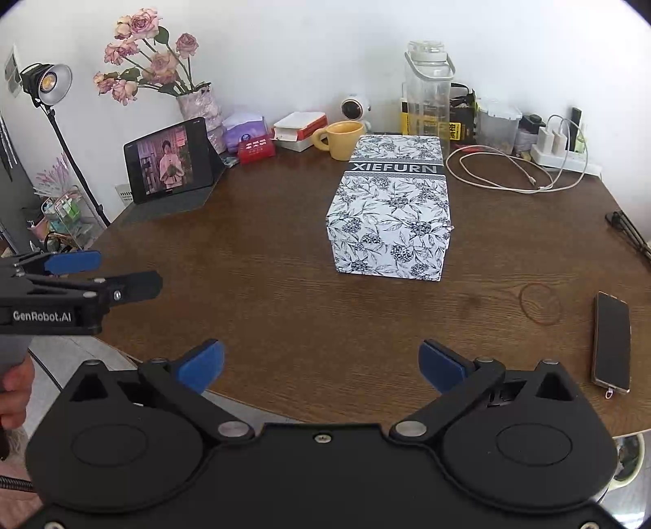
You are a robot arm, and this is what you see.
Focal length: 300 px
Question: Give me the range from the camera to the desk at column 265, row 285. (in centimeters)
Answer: 46.6

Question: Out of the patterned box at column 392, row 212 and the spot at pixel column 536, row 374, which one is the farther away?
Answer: patterned box at column 392, row 212

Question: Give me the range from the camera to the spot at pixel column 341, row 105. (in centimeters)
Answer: 74.1

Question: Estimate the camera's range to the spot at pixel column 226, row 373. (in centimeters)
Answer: 37.0

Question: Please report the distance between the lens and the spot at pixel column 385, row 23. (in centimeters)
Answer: 57.6

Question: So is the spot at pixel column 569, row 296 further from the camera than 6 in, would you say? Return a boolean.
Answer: True

